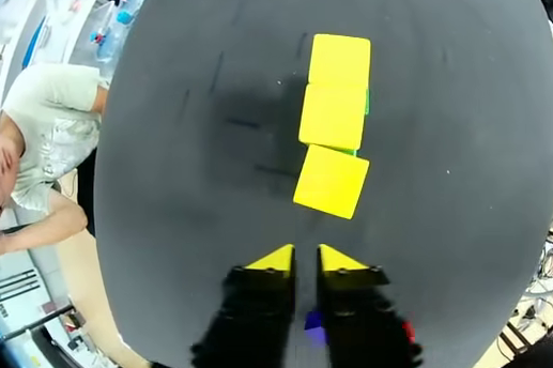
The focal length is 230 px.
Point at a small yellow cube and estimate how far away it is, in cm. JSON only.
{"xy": [332, 122], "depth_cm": 10.8}
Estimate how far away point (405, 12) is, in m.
0.183
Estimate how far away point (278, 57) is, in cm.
20.2
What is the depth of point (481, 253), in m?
0.173
